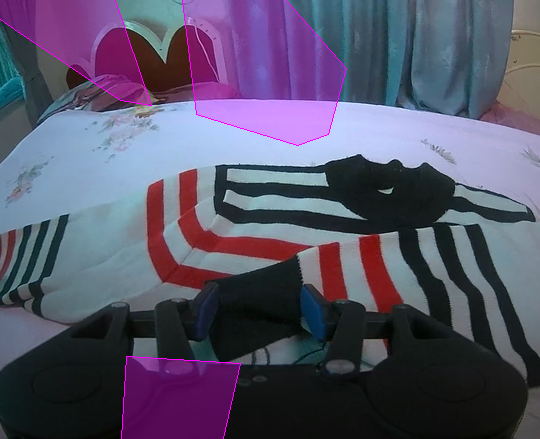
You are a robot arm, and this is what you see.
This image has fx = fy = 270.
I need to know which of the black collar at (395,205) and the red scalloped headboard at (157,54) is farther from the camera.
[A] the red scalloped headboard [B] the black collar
[A] the red scalloped headboard
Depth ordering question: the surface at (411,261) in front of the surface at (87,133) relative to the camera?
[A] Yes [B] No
[A] Yes
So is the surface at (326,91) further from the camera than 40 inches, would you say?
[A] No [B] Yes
[B] Yes
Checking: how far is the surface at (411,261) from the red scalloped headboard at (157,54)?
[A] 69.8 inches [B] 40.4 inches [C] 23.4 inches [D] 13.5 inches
[A] 69.8 inches
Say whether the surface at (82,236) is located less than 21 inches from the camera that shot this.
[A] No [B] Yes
[B] Yes
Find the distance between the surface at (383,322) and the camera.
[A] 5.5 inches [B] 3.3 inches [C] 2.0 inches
[B] 3.3 inches
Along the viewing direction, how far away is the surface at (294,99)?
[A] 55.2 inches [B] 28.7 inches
[A] 55.2 inches
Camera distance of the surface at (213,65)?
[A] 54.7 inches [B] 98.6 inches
[A] 54.7 inches
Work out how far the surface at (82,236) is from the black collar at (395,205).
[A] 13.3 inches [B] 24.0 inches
[A] 13.3 inches
